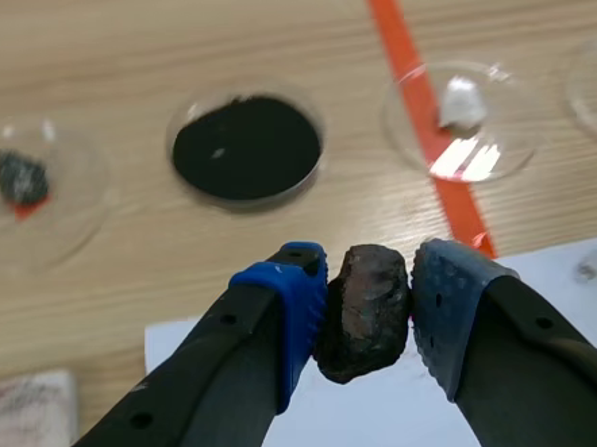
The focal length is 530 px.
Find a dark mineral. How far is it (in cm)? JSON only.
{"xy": [361, 309], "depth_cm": 13.5}
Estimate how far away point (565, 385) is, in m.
0.09
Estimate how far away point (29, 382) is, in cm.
23.1
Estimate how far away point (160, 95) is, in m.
0.32
